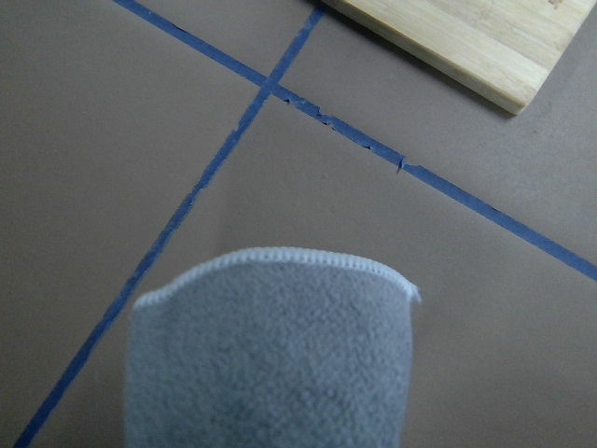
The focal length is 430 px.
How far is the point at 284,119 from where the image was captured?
1.149 ft

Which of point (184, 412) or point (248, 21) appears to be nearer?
point (184, 412)

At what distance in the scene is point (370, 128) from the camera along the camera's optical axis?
345 millimetres

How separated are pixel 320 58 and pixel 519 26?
156mm

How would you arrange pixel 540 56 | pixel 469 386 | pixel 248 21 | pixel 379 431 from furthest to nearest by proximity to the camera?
1. pixel 248 21
2. pixel 540 56
3. pixel 469 386
4. pixel 379 431

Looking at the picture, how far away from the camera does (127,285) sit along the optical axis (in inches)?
13.22

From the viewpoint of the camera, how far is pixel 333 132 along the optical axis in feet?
1.136

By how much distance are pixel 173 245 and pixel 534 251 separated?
276 millimetres

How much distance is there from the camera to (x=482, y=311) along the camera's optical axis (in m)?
0.317

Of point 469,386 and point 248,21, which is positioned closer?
point 469,386

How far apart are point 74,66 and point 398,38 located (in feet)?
0.900

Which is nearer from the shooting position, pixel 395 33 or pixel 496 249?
pixel 496 249

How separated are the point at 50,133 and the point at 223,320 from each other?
309mm

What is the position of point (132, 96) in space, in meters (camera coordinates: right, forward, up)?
(-0.140, 0.361, 0.106)

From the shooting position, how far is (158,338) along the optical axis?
0.143 m

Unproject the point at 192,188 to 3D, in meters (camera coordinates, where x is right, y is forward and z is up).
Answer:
(-0.086, 0.346, 0.028)

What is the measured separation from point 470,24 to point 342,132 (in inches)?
5.11

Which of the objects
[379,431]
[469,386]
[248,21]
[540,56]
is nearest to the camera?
[379,431]

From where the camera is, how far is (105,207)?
0.347 m

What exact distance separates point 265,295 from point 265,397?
3.1cm

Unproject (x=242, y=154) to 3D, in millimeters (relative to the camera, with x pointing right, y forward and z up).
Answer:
(-46, 348, 55)

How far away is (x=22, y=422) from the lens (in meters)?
0.323

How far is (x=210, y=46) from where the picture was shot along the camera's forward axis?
364 mm
